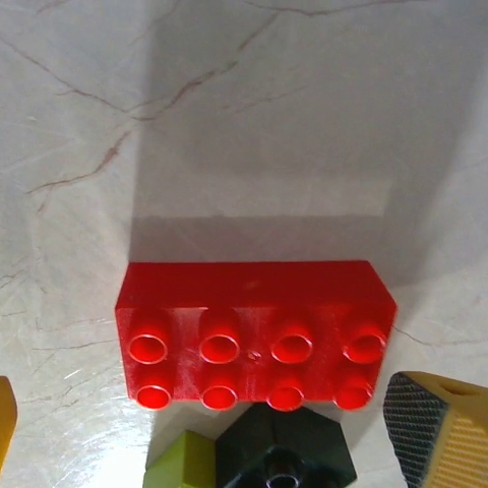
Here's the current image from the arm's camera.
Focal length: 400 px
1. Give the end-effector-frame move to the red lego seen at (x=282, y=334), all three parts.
Looks like 18 mm to the right, 17 mm up and 2 mm forward.
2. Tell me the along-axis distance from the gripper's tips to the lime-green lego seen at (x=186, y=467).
16 mm.
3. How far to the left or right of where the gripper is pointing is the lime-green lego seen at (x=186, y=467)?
My estimate is 4 mm to the left.
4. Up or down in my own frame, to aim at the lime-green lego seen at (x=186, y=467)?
In the picture, down.
